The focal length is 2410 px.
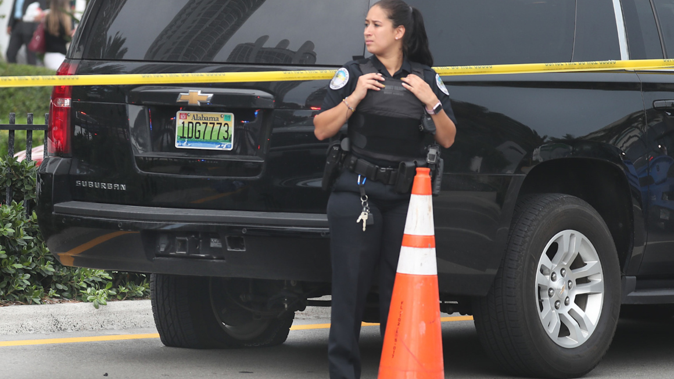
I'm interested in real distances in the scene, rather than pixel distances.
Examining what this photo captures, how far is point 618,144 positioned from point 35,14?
25.2 meters

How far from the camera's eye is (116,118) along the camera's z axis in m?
10.3

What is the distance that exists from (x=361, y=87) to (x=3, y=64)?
14297 mm

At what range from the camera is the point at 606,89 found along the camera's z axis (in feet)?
35.1

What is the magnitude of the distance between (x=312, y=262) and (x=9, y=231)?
4.85 metres

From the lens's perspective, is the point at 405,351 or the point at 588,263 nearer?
the point at 405,351

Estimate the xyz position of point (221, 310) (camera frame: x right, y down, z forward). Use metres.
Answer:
(-0.59, 0.61, 12.18)

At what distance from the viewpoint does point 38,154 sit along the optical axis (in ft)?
56.2

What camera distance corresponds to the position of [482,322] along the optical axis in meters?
10.3

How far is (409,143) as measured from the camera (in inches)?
370

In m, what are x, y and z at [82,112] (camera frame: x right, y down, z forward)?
(-1.10, -0.34, 10.48)

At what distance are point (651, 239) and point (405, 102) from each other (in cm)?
227

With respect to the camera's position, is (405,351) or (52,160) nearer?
(405,351)

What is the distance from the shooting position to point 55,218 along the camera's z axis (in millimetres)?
10530

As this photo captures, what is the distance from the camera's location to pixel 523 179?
33.1 ft

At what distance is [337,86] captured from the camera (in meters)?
9.16

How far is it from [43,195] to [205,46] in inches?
45.7

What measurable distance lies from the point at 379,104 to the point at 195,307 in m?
3.04

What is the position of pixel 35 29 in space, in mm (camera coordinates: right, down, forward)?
(-4517, -2391, 36121)

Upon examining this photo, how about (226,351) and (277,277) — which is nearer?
(277,277)

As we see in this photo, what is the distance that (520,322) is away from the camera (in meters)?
10.1
